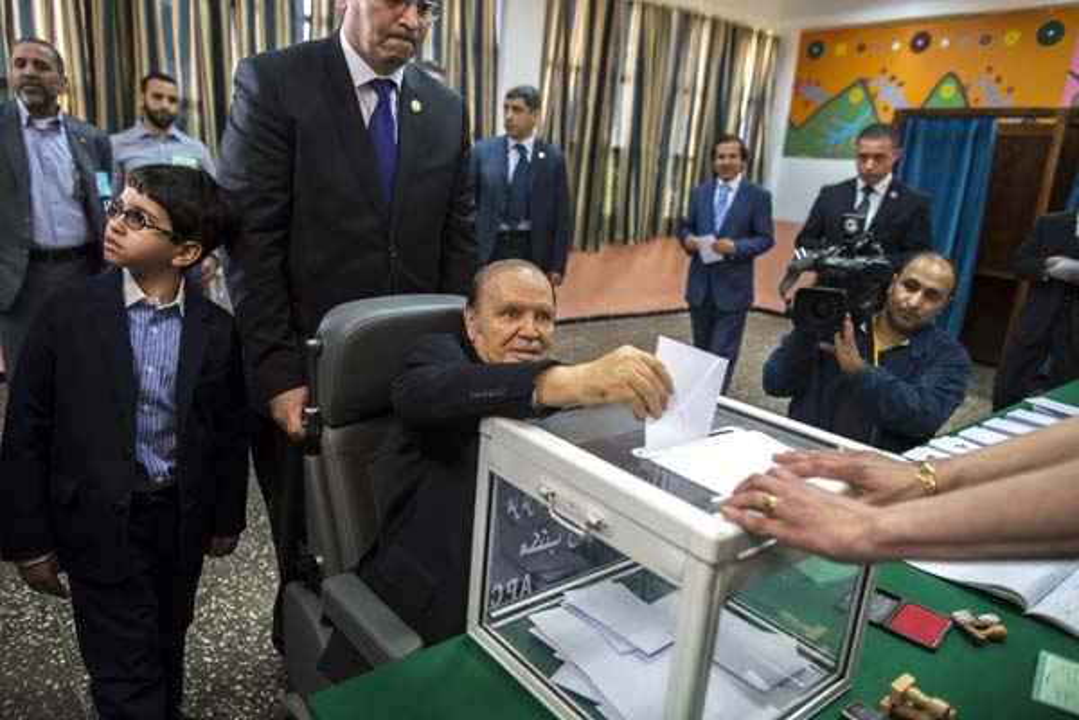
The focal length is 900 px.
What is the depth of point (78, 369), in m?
1.685
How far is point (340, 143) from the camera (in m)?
1.978
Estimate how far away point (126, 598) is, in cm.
175.4
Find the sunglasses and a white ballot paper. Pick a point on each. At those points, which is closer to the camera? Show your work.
Sunglasses: at (133, 218), depth ≈ 172.3 cm
White ballot paper: at (727, 459), depth ≈ 119.9 cm
Depths: 119.9 < 172.3
Closer: white ballot paper
